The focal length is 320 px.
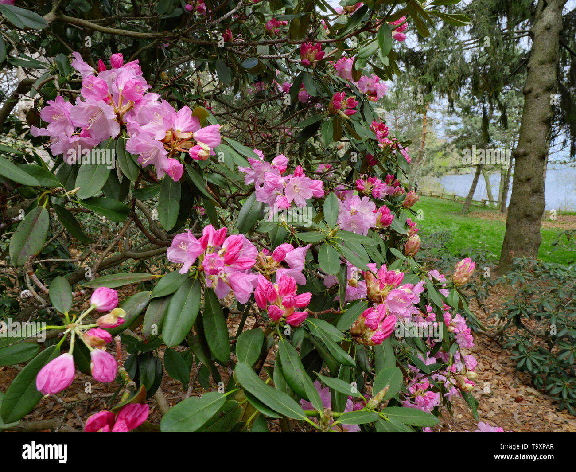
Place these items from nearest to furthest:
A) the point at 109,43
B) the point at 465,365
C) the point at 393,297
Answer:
the point at 393,297, the point at 465,365, the point at 109,43

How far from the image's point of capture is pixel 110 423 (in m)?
0.60

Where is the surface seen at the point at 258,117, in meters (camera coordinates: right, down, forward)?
(-0.36, -1.48, 4.01)

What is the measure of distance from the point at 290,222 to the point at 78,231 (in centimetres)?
61

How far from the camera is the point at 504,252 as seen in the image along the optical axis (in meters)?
5.24

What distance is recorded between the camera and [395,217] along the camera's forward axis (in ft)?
5.69

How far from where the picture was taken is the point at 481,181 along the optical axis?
74.6 feet

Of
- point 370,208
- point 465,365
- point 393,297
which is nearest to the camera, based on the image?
point 393,297

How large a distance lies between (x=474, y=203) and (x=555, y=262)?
14.3m

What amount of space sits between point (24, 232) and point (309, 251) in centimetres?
90

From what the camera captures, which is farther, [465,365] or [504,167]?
[504,167]

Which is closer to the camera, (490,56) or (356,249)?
(356,249)

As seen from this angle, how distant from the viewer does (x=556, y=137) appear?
24.4ft

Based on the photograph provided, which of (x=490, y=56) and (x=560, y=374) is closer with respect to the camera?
(x=560, y=374)

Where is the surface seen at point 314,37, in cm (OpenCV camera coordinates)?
(14, -104, 168)

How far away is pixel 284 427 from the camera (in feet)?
2.71

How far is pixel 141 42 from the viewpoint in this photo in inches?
77.7

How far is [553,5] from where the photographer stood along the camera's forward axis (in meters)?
5.14

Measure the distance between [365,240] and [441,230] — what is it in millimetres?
10349

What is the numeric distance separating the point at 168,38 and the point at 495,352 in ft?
14.2

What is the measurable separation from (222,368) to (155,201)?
1467mm

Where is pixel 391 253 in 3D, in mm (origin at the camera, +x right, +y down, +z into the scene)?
(545, 91, 1699)

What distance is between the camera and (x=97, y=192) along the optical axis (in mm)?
774
